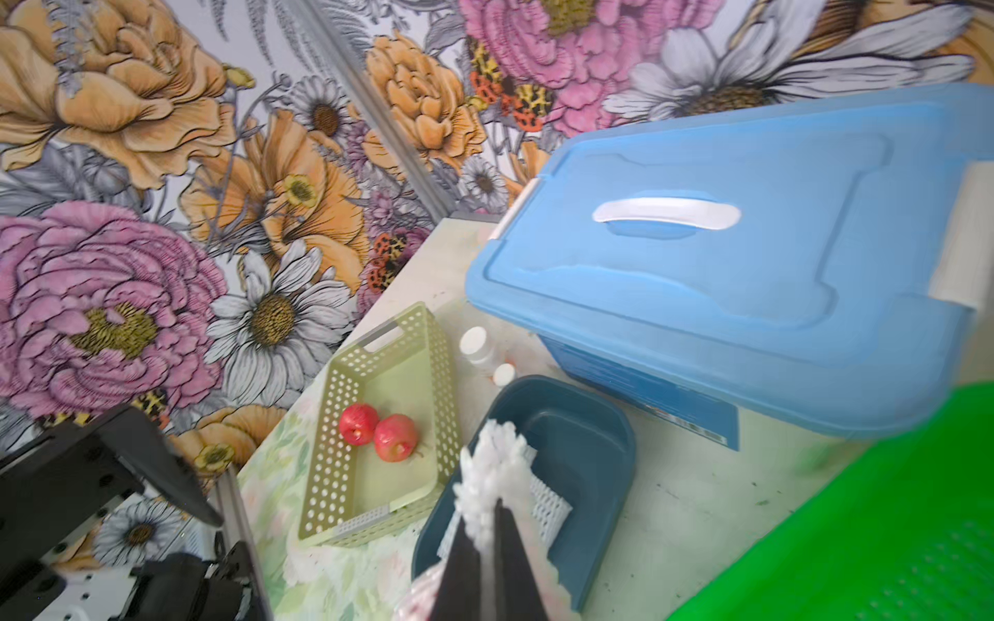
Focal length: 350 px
Question: Which is longer when measured in real life, the red apple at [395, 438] or the green basket at [367, 497]?
a: the green basket
b: the red apple
Answer: a: the green basket

Question: The red apple is fixed in place; which horizontal direction should the dark blue plastic tub at [578, 432] be shifted to reach it?
a: right
b: left
Answer: b: left

Question: Is the green basket at [367, 497] to the right of the dark blue plastic tub at [578, 432] or to the left of it, in the image?
a: left
b: right
Answer: a: left

